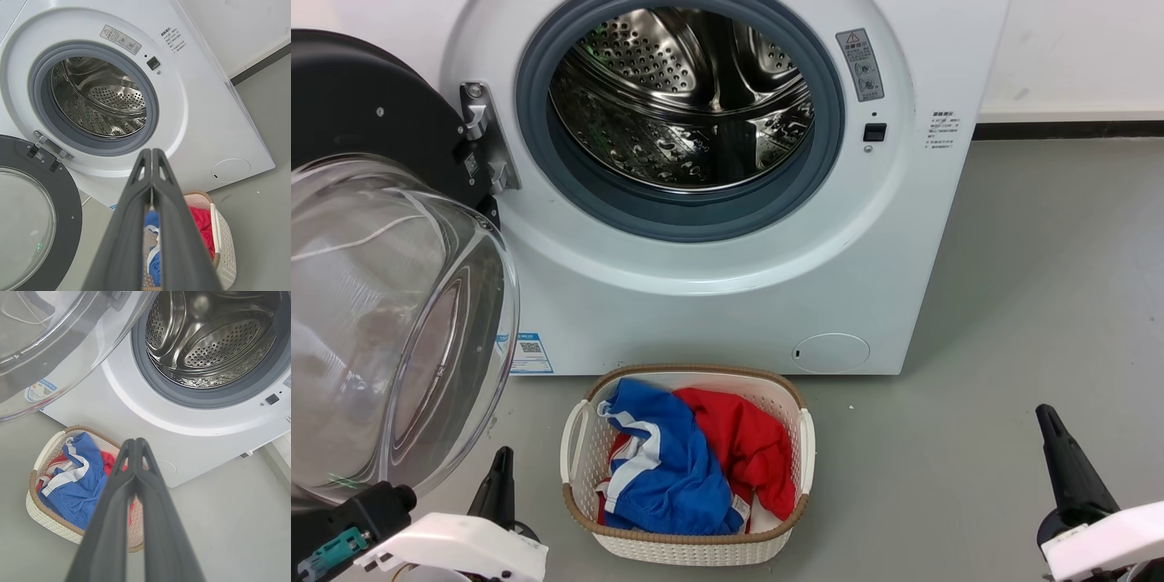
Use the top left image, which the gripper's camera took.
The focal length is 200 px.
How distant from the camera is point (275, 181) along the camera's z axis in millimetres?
584

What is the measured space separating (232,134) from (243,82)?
63.6 centimetres

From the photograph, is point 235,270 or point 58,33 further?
point 235,270

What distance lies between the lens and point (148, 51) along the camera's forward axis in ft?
1.358

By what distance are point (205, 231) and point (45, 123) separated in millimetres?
535

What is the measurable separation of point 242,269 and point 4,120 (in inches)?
29.90

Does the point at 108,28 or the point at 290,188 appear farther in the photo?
the point at 290,188

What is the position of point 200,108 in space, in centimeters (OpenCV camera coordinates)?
(12.8, -8.8, 46.7)

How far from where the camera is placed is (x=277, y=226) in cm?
50.6

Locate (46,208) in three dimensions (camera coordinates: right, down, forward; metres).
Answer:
(-0.278, 0.178, 0.562)

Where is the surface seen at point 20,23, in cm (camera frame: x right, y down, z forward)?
(-24.9, -24.2, 38.7)

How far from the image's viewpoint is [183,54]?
0.390 m

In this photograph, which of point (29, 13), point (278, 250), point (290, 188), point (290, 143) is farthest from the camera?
point (290, 143)

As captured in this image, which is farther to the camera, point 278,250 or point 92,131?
point 92,131

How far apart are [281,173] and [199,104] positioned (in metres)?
0.357

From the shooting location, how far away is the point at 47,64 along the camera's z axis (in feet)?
1.480

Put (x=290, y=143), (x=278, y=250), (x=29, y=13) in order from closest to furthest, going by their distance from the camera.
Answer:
1. (x=29, y=13)
2. (x=278, y=250)
3. (x=290, y=143)

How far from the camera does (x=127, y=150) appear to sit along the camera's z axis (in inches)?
24.31

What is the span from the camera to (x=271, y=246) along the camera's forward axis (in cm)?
48.8

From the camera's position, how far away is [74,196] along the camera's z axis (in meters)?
0.618

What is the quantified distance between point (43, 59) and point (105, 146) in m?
0.300

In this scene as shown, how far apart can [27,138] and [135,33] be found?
1.476ft

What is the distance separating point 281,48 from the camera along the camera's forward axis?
0.878 m
